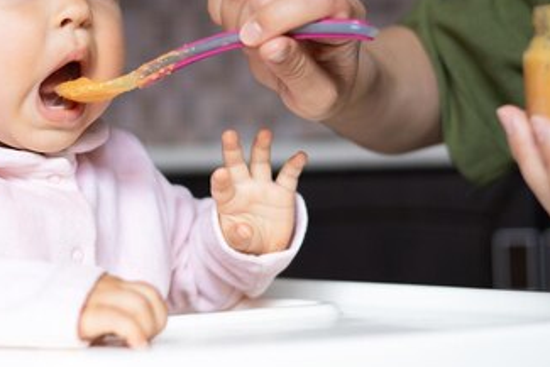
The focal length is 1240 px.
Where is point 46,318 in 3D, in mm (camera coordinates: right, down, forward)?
(-121, 72, 652)

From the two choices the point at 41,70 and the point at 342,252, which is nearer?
the point at 41,70

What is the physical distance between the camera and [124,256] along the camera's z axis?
3.31 ft

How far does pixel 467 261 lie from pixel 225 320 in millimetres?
1619

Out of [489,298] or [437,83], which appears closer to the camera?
[489,298]

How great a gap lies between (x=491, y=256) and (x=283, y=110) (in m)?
0.80

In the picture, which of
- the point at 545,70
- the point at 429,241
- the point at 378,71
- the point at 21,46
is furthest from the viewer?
the point at 429,241

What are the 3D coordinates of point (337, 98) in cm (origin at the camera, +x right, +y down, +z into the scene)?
(5, -7, 103)

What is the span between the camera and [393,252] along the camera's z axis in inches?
96.0

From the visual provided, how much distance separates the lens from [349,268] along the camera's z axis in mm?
2463

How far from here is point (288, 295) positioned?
1034 mm

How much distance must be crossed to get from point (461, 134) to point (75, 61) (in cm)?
44

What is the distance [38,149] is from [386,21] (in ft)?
7.01

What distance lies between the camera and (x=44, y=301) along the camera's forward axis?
25.9 inches

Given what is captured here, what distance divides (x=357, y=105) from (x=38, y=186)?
0.32 m

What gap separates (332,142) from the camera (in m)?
2.70

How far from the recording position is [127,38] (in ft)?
10.3

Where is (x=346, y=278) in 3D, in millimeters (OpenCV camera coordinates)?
(139, 186, 2455)

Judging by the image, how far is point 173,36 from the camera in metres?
3.12

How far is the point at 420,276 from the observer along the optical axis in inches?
95.9

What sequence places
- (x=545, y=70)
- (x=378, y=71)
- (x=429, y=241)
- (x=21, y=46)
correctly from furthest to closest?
(x=429, y=241)
(x=378, y=71)
(x=21, y=46)
(x=545, y=70)

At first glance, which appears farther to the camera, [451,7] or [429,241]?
[429,241]

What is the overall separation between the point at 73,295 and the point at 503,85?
665 mm
